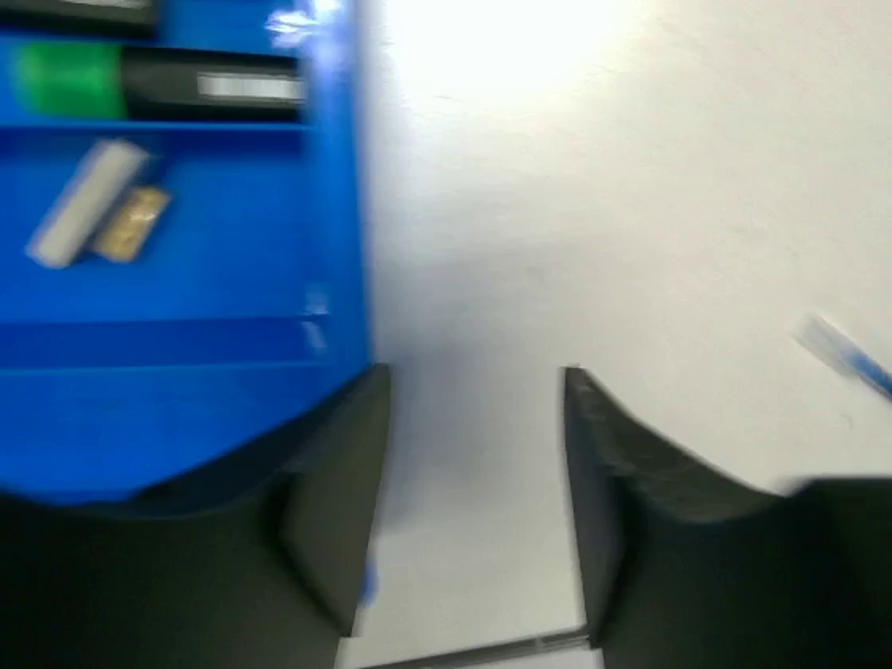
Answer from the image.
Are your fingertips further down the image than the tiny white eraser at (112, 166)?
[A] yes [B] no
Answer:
[A]
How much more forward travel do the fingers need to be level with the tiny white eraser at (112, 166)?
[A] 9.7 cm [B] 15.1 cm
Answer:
[A]
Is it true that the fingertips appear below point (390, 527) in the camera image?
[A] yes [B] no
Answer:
[B]
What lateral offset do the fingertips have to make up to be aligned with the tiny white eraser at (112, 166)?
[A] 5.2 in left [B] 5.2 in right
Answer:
[A]
